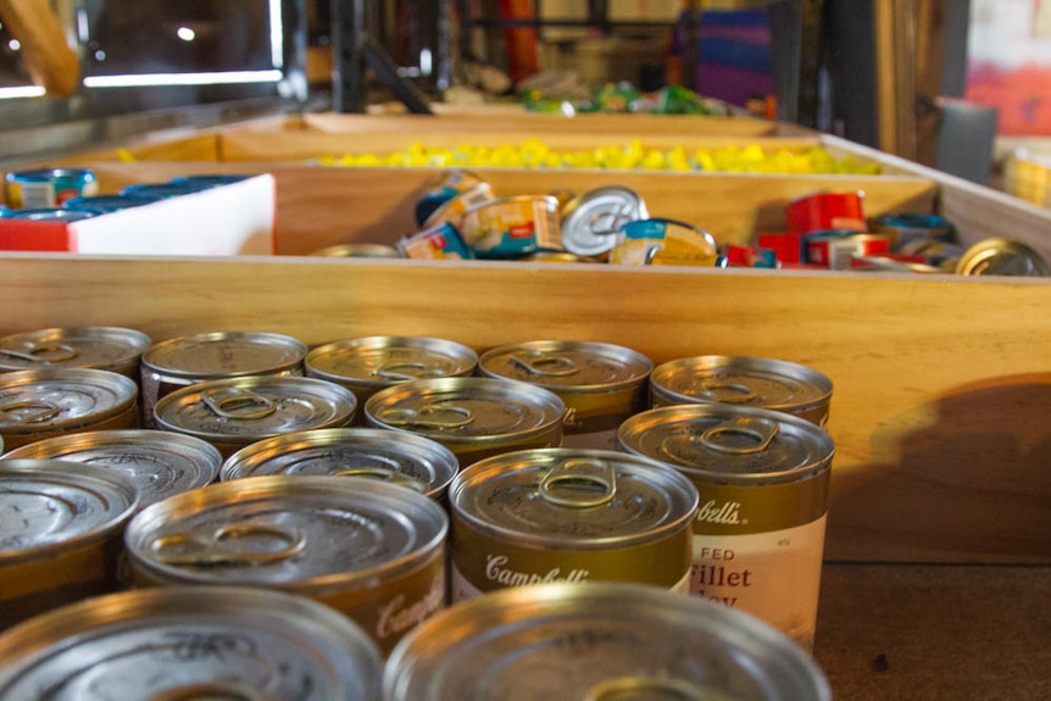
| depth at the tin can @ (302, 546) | 0.377 m. |
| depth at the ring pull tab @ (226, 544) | 0.379 m. |
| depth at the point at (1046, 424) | 0.536 m. |
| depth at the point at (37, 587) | 0.379 m. |
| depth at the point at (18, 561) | 0.377 m. |
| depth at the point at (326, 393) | 0.479 m. |
